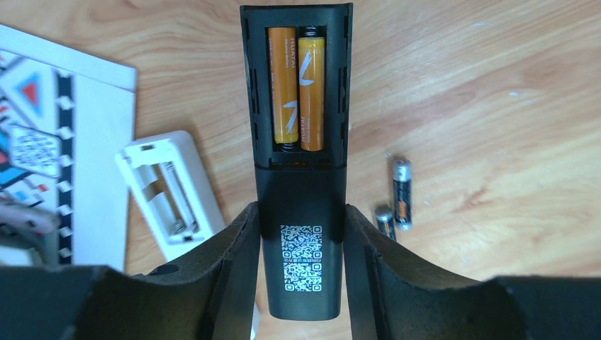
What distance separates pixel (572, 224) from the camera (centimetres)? 18.3
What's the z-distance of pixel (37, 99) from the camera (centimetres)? 16.6
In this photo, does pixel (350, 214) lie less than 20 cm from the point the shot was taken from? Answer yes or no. Yes.
